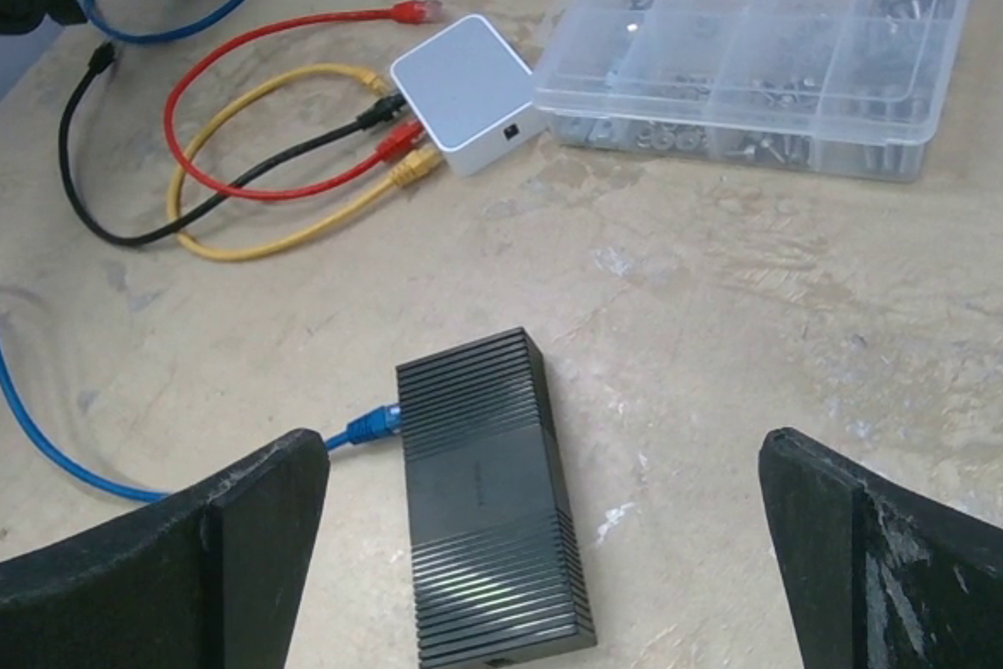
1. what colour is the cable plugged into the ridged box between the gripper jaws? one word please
blue
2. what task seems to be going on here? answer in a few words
handling network devices and cables
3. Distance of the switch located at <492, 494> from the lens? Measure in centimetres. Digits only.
31.1
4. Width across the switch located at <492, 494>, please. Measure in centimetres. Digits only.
6.9
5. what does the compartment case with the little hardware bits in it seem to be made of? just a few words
clear plastic
